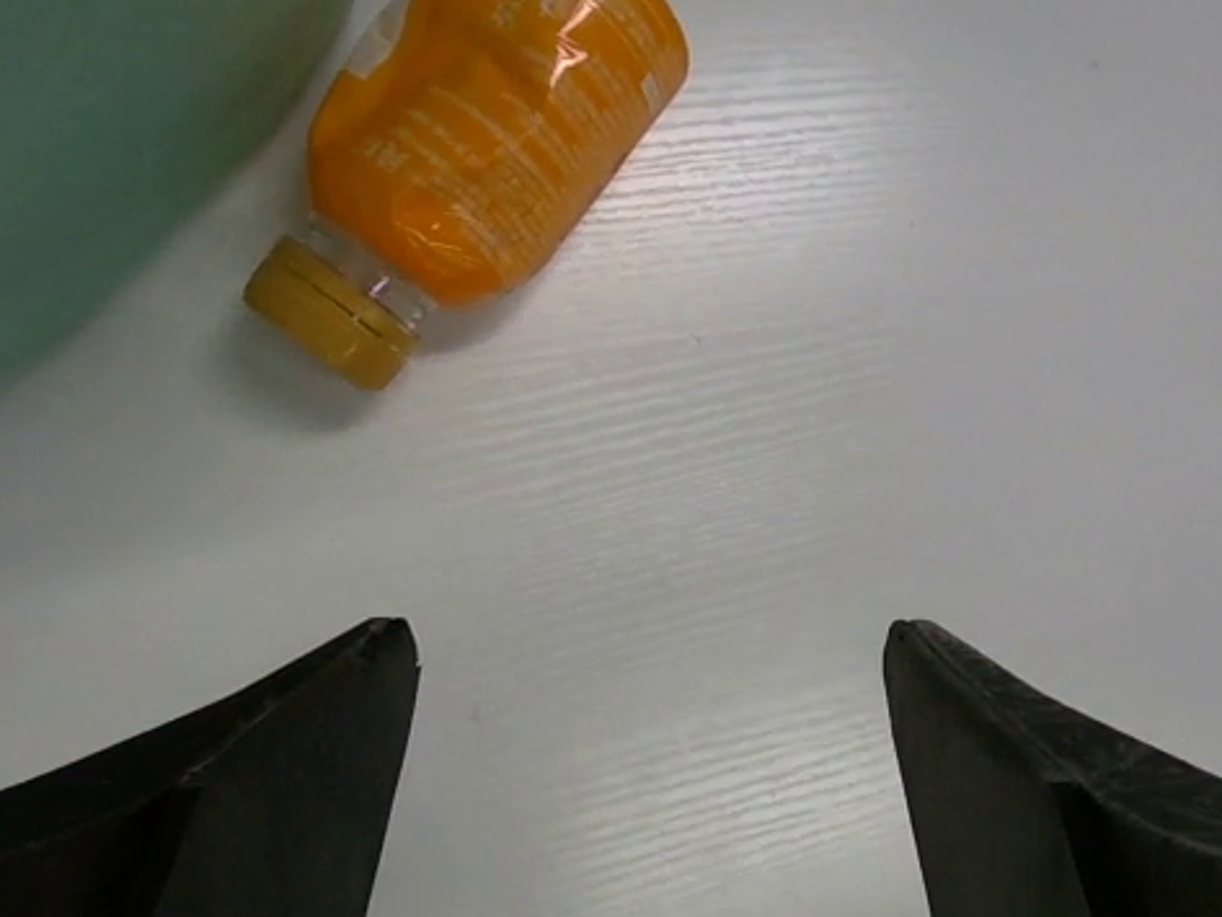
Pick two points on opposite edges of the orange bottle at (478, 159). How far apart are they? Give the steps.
Actual span ≈ 6.5 cm
Edge pixels: (350, 62), (570, 229)
Span in pixels = sqrt((570 - 350)^2 + (229 - 62)^2) = 276 px
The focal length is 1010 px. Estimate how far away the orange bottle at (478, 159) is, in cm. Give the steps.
Distance from the camera = focal length * actual span / span in pixels = 1010 * 6.5 / 276 = 23.8 cm
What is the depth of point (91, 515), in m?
0.250
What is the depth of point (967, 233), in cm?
32.1
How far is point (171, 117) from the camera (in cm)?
18.6
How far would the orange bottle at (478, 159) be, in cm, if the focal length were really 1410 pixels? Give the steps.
Distance from the camera = focal length * actual span / span in pixels = 1410 * 6.5 / 276 = 33.2 cm
